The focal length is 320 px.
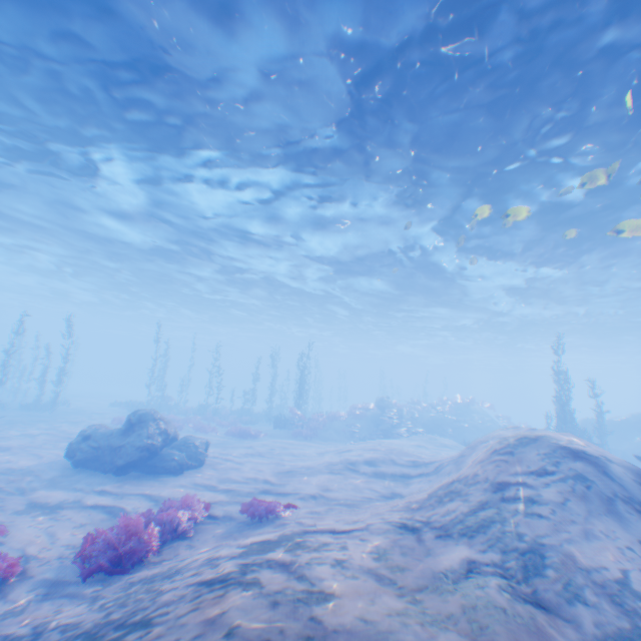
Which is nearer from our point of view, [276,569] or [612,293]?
[276,569]

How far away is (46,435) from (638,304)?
41.4 m

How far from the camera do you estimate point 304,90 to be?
389 inches

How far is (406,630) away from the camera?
9.37 ft

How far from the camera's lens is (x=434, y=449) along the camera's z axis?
19375 mm

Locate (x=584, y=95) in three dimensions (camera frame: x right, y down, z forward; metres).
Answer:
(7.57, -6.45, 9.20)

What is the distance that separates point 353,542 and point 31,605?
5.02 metres

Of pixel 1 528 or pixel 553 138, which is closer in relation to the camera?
pixel 1 528

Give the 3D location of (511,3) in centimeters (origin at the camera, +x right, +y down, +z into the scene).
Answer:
(432, -718, 726)

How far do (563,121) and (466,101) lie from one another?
3.26m

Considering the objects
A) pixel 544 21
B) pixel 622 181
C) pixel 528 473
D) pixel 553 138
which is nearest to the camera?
pixel 528 473

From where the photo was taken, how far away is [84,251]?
2583cm

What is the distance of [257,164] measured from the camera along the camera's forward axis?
44.2 feet

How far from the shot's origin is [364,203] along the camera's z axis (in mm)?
15508

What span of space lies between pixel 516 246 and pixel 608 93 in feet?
32.4

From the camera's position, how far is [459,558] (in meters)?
4.25

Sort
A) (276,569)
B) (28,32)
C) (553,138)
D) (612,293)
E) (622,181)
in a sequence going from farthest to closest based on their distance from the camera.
(612,293), (622,181), (553,138), (28,32), (276,569)

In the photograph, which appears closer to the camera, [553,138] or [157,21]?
[157,21]

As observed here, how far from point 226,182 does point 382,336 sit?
127ft

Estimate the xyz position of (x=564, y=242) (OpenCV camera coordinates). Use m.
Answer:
(13.14, -4.18, 17.27)

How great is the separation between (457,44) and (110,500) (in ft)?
51.7

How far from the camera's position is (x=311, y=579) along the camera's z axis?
3.85m

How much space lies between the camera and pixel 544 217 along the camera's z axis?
1520 cm
